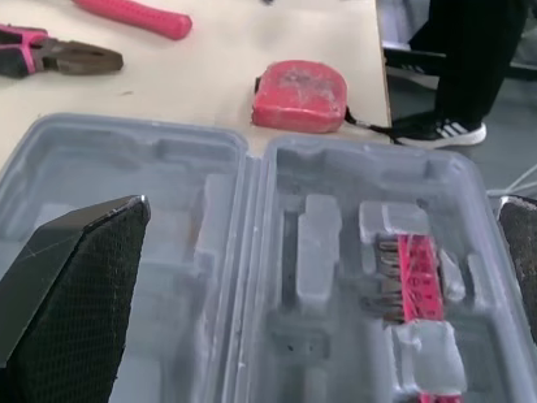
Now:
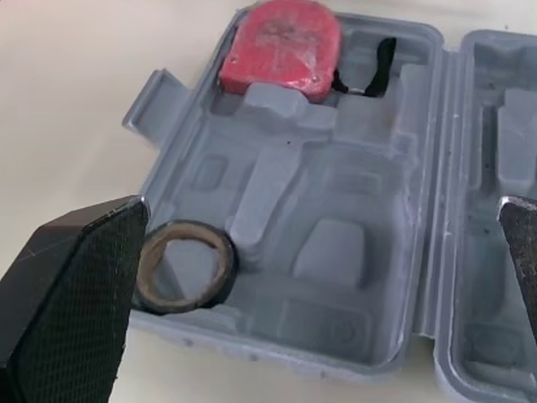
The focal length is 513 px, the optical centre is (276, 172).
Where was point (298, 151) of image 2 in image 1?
hidden
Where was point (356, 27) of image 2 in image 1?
[162, 135]
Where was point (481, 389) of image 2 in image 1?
out of view
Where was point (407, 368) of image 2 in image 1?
out of view
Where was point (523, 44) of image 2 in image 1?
[323, 148]
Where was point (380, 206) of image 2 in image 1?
[180, 335]
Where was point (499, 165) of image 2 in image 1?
[298, 279]
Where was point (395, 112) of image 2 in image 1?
[198, 227]
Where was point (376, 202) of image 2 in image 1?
[176, 330]
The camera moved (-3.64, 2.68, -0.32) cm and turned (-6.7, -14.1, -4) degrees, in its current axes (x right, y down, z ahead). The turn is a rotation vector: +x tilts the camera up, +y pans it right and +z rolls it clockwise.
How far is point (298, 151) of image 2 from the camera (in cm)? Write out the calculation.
Same point in image 1: hidden, so can't triangulate
Depth ~ 24.2 cm
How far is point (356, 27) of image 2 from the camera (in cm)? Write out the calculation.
Same point in image 1: (162, 135)
Lens distortion: small
With the camera's turn undone = (162, 135) rotated by (6.7, 14.1, 4) degrees = (294, 72)
Disparity in x = 294 - 356 = -62 px
Pixels from centre = 294 - 276 = 18 px
Depth = (focal length * move right - pixels from centre * move ahead) / disparity = (513 * (-3.64) - 18 * (-0.32)) / (-62) = (-1867.32 - (-5.76)) / (-62) = -1861.56 / (-62) = 30.0 cm
